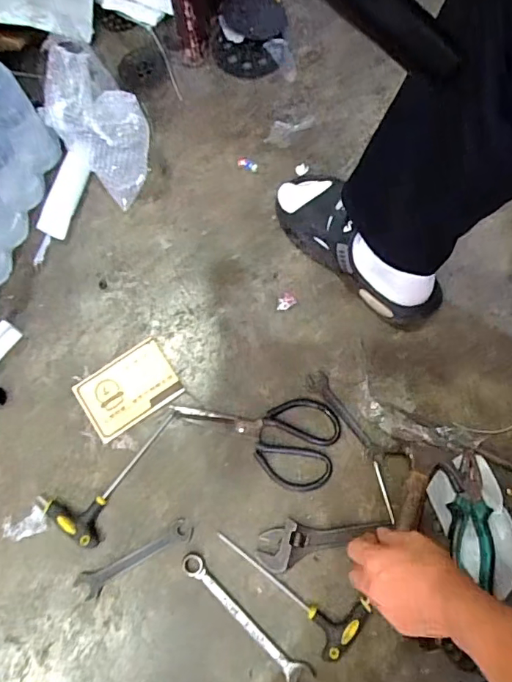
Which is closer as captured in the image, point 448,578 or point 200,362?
point 448,578

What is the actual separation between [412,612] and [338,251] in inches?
16.35

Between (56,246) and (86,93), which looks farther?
(56,246)

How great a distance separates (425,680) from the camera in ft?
1.979

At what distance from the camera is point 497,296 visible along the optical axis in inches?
28.44

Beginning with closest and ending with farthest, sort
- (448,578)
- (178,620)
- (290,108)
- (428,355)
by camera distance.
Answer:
1. (448,578)
2. (178,620)
3. (428,355)
4. (290,108)

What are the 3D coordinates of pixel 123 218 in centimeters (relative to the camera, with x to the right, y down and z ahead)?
(-19.8, -18.4, 73.8)

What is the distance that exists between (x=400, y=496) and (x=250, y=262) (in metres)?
0.385

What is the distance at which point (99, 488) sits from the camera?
653 millimetres

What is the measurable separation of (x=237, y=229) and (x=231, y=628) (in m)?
0.539

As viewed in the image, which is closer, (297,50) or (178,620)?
(178,620)

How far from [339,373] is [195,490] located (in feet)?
0.824

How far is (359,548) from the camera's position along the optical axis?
532mm

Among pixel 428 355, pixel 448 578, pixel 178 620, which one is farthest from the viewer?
pixel 428 355

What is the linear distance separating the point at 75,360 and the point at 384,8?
0.585m

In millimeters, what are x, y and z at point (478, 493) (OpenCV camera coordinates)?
(286, 197, 630)

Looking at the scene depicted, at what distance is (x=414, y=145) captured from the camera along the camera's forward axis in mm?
518

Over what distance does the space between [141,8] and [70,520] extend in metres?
0.777

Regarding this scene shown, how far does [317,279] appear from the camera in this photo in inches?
28.43

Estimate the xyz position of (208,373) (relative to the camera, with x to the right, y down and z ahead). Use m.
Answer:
(-0.066, 0.046, 0.689)

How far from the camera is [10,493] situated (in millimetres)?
659

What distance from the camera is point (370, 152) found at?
53.8 centimetres

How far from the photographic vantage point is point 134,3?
2.555ft
